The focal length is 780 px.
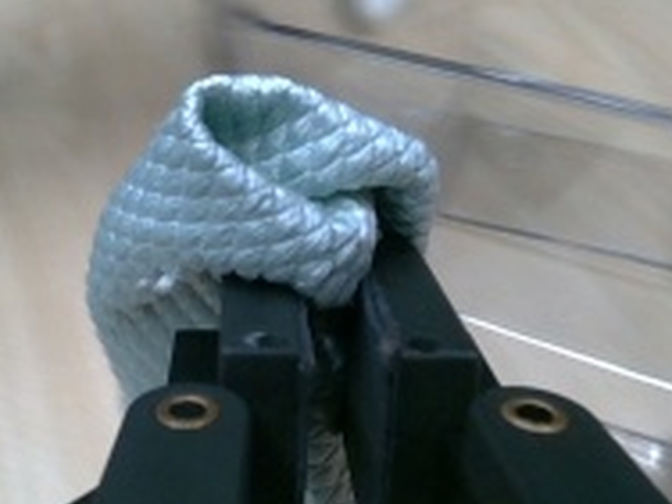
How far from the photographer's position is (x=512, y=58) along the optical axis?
0.980ft

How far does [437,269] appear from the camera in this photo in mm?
230

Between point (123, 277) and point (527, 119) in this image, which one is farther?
point (527, 119)

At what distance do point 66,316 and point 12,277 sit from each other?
26 millimetres

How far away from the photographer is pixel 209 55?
0.31 meters

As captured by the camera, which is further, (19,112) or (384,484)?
(19,112)

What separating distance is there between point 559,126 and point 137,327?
0.20 meters

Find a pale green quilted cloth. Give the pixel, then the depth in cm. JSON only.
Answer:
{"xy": [266, 205], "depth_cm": 8.7}

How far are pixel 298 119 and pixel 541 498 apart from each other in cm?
5.0

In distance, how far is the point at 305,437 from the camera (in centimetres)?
7.6

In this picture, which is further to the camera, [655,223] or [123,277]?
[655,223]

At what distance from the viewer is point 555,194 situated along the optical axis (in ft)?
0.82

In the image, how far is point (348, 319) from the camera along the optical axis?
93mm

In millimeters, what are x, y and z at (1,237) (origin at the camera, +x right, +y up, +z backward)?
(-108, 5, -241)

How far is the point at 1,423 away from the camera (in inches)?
7.73

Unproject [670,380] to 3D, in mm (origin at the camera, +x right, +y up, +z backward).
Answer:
(82, -32, -206)

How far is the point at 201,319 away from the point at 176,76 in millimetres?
221

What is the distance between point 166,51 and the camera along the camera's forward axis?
0.31m
